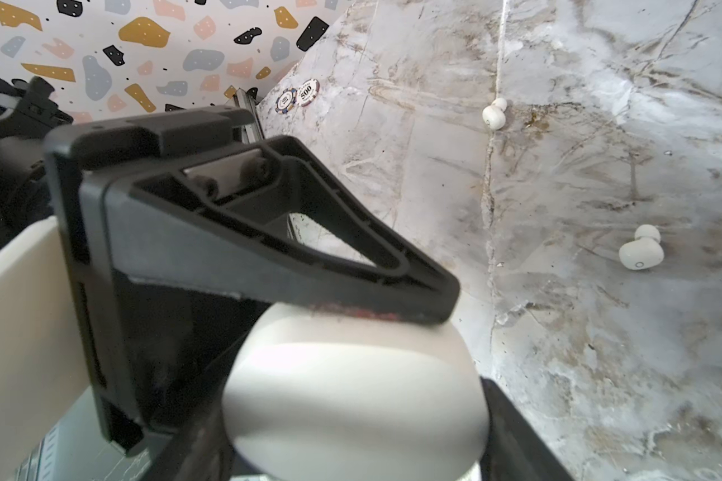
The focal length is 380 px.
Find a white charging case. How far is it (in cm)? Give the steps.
Location: (355, 411)
Opposite edges: (225, 391), (488, 417)
Span in pixels = sqrt((488 - 225)^2 + (417 - 391)^2) = 264 px
Physical span ≈ 5.7 cm
Distance from the camera = focal length * physical span / span in pixels = 380 * 5.7 / 264 = 8.2 cm
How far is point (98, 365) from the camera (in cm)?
10.6
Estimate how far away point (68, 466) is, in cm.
49.6
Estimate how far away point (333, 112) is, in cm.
45.9
